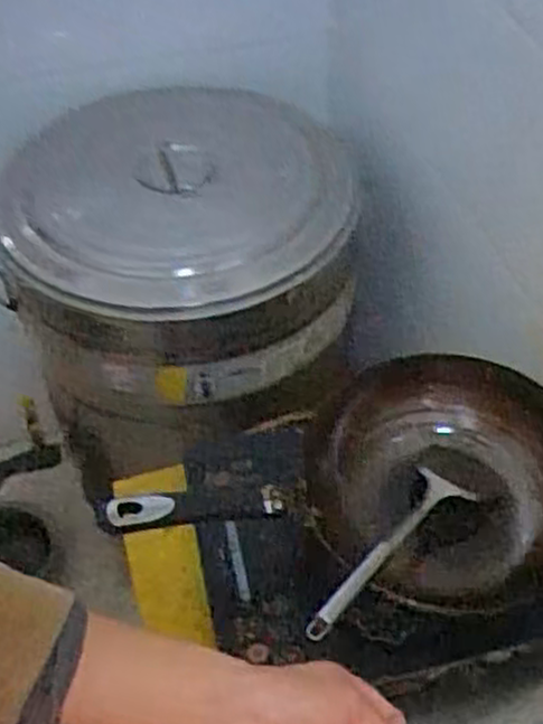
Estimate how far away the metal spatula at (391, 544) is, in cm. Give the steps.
Opposite edges: (305, 636), (467, 490)
Real size ≈ 20.0 cm
Size in the image = √((467 - 305)² + (636 - 490)²) = 218 px
Focal length ≈ 870 px
Depth = focal length · real size / size in the image = 870 · 20.0 / 218 = 79.8 cm
